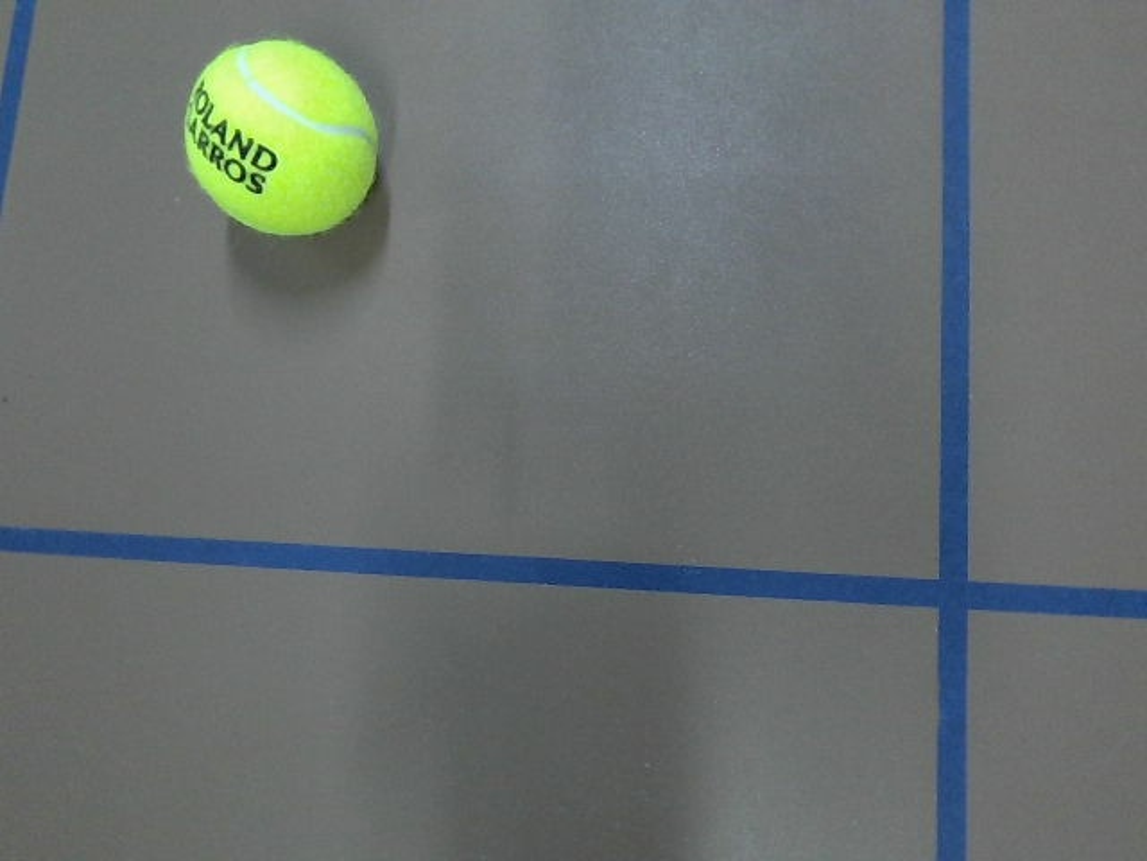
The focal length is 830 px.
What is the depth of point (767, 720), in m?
0.304
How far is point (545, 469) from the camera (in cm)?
32.4
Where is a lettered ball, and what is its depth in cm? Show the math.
Location: (280, 139)
Edges: (183, 138), (379, 138)
Span in pixels = 379 - 183 = 196 px
True span ≈ 6.8 cm
Distance = focal length × true span / span in pixels = 830 × 6.8 / 196 = 28.8 cm
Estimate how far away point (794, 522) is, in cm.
31.2
